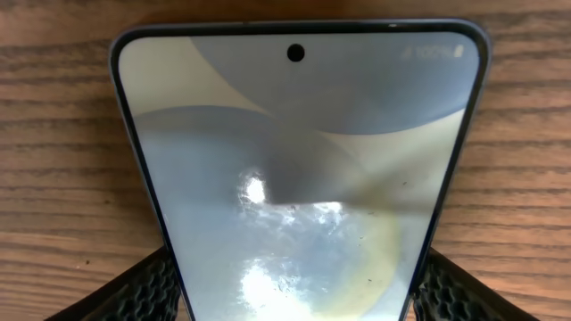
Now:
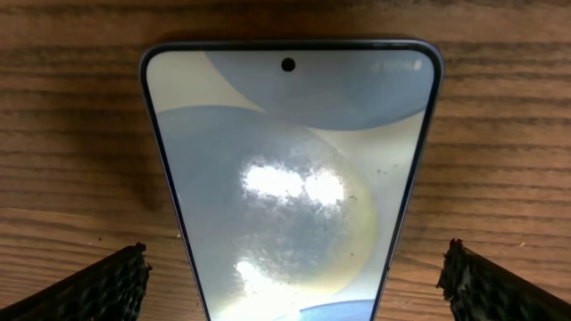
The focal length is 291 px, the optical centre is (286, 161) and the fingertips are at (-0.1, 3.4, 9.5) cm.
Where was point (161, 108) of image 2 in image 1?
[141, 109]
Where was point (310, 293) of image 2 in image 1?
out of view
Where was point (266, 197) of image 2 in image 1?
[268, 215]
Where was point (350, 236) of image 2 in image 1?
[368, 260]
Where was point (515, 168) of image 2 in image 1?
[568, 168]
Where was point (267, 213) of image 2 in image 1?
[270, 234]
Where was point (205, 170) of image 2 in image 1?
[193, 184]
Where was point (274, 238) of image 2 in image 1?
[278, 263]
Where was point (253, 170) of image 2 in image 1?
[253, 184]
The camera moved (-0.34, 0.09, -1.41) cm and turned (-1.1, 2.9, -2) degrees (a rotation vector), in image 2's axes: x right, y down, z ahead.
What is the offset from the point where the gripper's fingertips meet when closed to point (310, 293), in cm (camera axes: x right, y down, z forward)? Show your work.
Same point in image 1: out of view, so can't triangulate
Depth ≈ 11.8 cm
Right of the camera = (x - centre x) × depth / focal length = (310 - 286) × 11.8 / 291 = 1.0 cm
Down from the camera = (y - centre y) × depth / focal length = (293 - 161) × 11.8 / 291 = 5.4 cm
Offset = (right, down, depth) - fingertips = (1.0, 5.4, 11.8) - (-0.1, 3.4, 9.5) = (1.1, 2.0, 2.3) cm
Would closing now pinch that exact spot? no
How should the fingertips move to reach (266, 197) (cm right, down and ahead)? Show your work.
Same point in image 1: (268, 215)
Lens distortion: small
Without the rotation = (268, 215) rotated by (1.1, -2.9, 2) degrees = (251, 209)
Disparity in x = 251 - 266 = -15 px
Pixels from centre = 251 - 286 = -35 px
Depth = (focal length × move right - pixels from centre × move ahead) / disparity = (291 × (-0.34) - (-35) × (-1.41)) / (-15) = (-98.94 - 49.35) / (-15) = -148.29 / (-15) = 9.9 cm
Right of the camera = (x - centre x) × depth / focal length = (266 - 286) × 9.9 / 291 = -0.7 cm
Down from the camera = (y - centre y) × depth / focal length = (197 - 161) × 9.9 / 291 = 1.2 cm
Offset = (right, down, depth) - fingertips = (-0.7, 1.2, 9.9) - (-0.1, 3.4, 9.5) = (-0.6, -2.2, 0.4) cm
Would closing now pinch that exact spot? maybe
